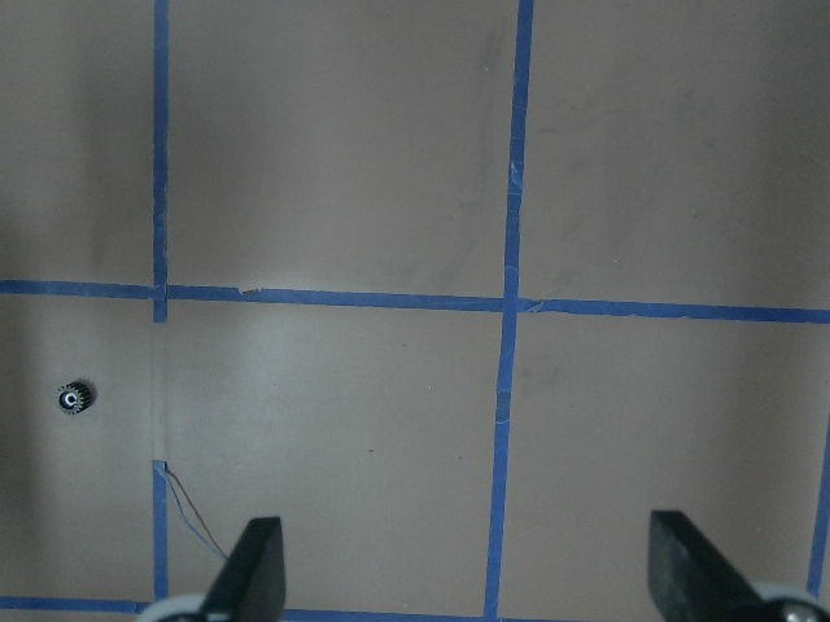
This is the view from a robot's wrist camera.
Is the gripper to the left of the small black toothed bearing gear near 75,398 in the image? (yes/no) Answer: no
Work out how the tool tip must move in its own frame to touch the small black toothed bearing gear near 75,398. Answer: left: 25.7cm; down: 2.9cm; forward: 26.6cm
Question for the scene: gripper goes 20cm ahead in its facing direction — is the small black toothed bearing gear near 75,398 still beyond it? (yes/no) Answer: yes
